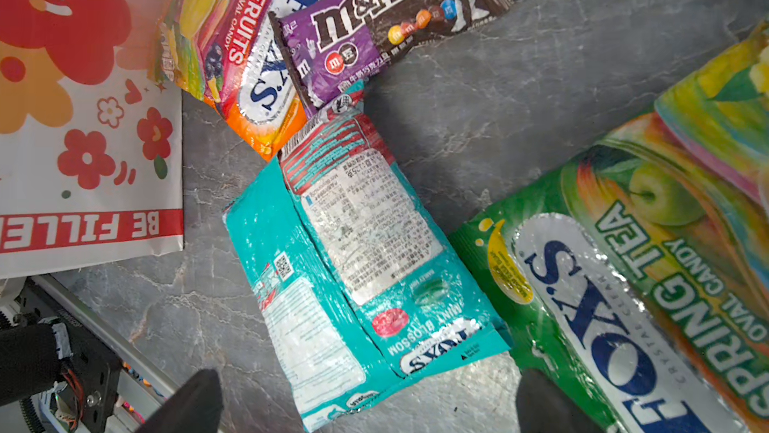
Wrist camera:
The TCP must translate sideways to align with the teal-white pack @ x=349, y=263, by 7 mm to the left.
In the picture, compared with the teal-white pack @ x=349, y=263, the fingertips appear lower.
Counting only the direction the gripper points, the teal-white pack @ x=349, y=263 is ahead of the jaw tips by 70 mm.
